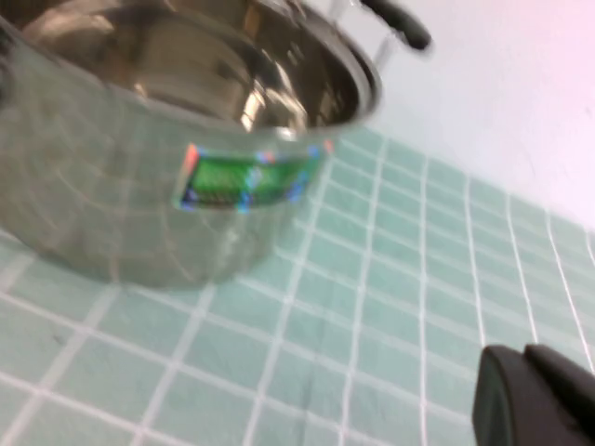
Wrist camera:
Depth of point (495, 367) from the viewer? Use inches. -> 4 in
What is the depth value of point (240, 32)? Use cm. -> 41 cm
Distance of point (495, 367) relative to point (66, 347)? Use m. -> 0.22 m
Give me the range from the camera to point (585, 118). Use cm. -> 55 cm
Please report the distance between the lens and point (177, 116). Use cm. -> 23 cm
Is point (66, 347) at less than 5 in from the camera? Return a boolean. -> False
